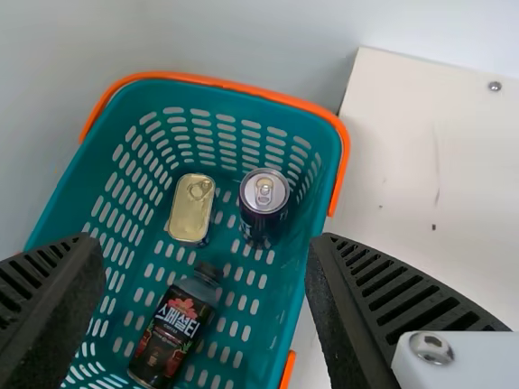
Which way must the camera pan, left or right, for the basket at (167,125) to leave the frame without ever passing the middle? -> Right
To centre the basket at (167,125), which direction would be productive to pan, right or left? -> Left
